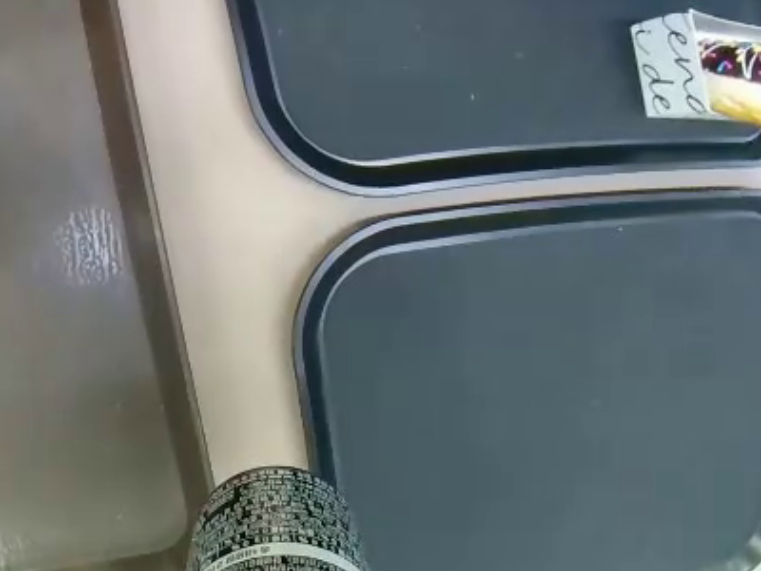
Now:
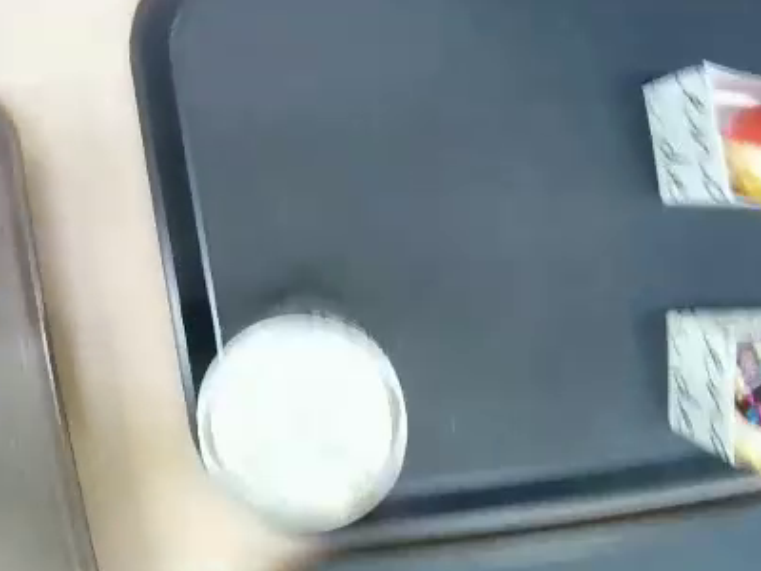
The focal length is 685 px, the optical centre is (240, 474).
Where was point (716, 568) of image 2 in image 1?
[707, 251]
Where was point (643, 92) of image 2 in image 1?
out of view
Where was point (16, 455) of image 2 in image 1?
[66, 146]
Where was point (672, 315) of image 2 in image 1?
[633, 23]
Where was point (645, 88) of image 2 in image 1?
out of view
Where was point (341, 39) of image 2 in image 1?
out of view
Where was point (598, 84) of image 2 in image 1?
out of view
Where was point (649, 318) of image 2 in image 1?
[616, 25]
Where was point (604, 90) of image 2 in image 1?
out of view
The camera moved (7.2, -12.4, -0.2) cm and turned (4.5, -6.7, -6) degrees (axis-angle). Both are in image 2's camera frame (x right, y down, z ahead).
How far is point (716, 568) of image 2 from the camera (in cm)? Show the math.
Same point in image 1: (707, 251)
Lens distortion: too large to triangulate
Depth ≈ 29.8 cm
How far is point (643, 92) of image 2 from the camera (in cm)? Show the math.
Same point in image 1: out of view, so can't triangulate
Depth ≈ 22.6 cm
